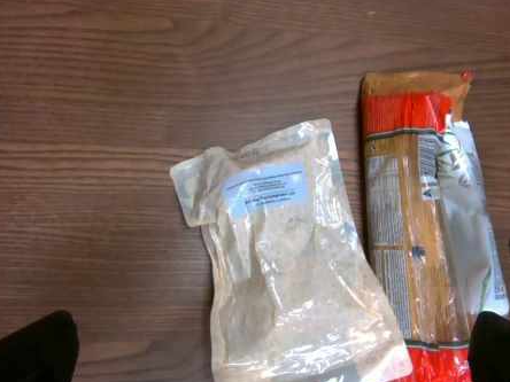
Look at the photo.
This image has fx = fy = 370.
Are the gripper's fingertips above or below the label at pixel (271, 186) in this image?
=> Below
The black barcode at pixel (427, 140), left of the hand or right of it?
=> Right
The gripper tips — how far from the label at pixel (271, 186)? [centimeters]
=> 21.8 cm
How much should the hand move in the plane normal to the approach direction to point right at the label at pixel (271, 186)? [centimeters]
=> Right: 0.4 cm / down: 5.3 cm
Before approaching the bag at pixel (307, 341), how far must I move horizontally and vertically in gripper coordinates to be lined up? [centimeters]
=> Right: 3.2 cm / down: 16.0 cm
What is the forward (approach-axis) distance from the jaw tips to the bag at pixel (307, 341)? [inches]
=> 5.8 in
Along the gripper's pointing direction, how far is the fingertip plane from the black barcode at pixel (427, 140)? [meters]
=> 0.230 m
